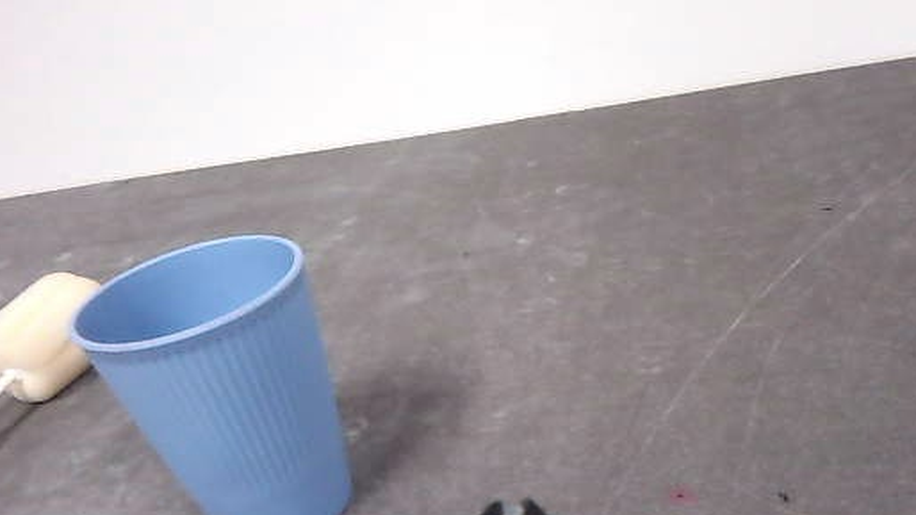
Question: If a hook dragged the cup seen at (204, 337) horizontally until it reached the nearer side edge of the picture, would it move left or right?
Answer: left

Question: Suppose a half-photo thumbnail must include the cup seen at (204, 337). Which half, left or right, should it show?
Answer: left

